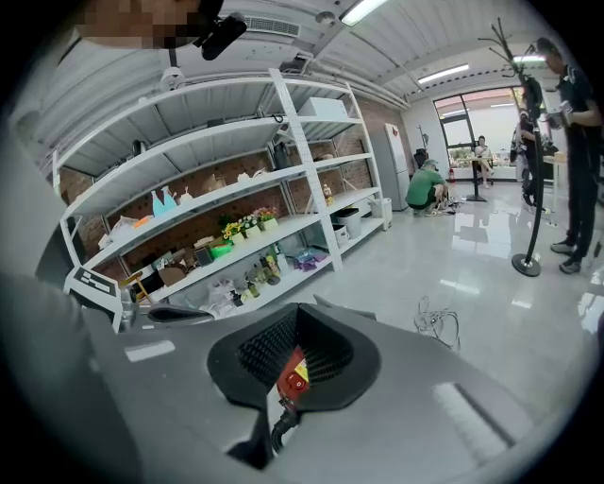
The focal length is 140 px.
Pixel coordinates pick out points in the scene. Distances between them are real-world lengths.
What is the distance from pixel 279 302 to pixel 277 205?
1.040 metres

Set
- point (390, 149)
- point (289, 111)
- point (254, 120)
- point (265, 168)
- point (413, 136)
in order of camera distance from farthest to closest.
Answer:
1. point (413, 136)
2. point (390, 149)
3. point (265, 168)
4. point (289, 111)
5. point (254, 120)

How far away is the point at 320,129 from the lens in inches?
52.20

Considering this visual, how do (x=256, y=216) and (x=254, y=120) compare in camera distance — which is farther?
(x=256, y=216)

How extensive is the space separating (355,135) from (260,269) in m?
2.679

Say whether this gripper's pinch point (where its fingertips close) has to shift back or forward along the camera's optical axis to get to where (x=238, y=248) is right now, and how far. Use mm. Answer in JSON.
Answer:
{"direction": "forward", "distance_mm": 877}

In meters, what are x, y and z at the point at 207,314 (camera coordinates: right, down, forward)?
(-0.136, 0.106, 0.169)

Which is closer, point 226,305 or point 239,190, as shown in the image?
point 239,190

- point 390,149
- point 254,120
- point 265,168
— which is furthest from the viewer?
point 390,149

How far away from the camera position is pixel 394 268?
1093 mm

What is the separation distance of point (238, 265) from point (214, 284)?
325 mm

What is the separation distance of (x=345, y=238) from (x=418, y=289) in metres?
0.760

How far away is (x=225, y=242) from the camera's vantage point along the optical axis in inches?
42.76

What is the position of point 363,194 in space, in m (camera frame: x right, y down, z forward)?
(0.667, -0.492, 1.441)

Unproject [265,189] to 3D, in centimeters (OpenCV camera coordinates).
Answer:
(-40.6, -55.8, 151.6)

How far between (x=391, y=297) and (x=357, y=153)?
2.381 metres

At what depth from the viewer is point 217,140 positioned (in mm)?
788

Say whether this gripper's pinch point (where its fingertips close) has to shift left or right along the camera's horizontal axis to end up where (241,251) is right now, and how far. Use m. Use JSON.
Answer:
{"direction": "left", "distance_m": 0.396}

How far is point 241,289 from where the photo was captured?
118.6 centimetres

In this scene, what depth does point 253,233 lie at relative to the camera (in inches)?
44.99

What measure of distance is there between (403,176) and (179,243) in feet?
10.832

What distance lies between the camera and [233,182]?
1.357m

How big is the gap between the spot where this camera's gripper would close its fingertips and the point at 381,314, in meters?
0.939

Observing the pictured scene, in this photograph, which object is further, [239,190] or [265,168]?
[265,168]

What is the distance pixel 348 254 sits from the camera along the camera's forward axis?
1.551 metres

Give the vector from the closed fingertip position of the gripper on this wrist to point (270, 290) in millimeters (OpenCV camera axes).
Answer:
(-246, 352, 980)

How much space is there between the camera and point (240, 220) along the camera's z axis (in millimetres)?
1104
